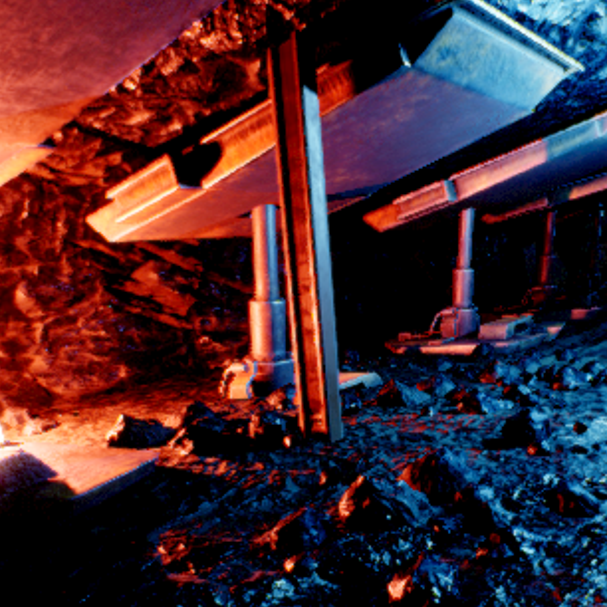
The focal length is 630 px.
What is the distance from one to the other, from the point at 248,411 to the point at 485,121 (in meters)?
2.52

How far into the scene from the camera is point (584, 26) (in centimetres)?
447

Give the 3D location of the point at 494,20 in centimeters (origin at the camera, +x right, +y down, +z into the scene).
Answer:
(97, -138, 323)

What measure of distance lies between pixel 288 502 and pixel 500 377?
2.49 metres

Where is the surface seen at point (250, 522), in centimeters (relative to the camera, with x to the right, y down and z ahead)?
(-20, 89, 254)

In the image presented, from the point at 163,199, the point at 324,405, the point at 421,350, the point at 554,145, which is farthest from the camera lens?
the point at 421,350

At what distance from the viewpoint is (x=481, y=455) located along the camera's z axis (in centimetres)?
297

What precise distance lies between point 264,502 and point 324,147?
7.16 feet

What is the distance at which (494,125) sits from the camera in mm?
4460

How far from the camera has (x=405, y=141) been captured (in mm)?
4279

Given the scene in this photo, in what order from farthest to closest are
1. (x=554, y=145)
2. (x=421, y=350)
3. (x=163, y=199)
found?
(x=421, y=350) → (x=554, y=145) → (x=163, y=199)

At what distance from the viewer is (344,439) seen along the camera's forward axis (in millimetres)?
3479

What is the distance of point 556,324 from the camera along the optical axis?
743cm

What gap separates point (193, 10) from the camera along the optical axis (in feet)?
8.97

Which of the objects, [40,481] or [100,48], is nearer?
[100,48]

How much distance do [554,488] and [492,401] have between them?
1.39 metres

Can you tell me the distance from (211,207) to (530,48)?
7.40 ft

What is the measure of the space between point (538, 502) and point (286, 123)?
7.20 feet

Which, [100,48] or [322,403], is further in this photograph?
[322,403]

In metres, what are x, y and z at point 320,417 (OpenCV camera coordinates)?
(0.11, 0.64, 3.48)

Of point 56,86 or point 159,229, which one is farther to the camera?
point 159,229

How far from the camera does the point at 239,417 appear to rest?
168 inches

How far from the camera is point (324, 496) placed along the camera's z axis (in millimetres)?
2804
